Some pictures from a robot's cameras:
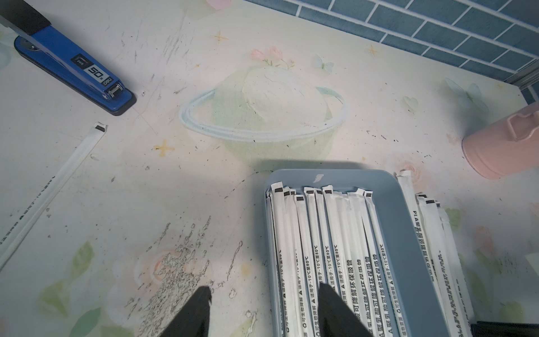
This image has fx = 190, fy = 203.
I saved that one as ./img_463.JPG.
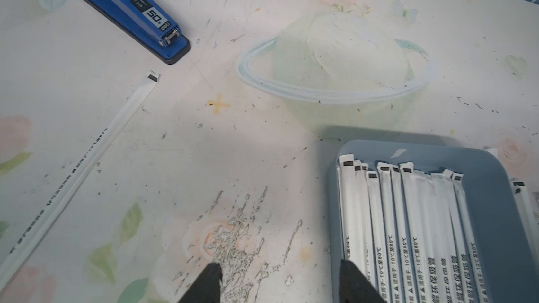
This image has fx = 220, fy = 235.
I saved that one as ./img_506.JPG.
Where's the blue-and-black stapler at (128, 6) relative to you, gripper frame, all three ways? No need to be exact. Left 6 inches / up 4 inches / forward 7 inches.
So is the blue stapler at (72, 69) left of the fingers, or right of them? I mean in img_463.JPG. Left.
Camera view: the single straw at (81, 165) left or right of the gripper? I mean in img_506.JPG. Left.
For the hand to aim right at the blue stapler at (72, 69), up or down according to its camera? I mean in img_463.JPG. Up.
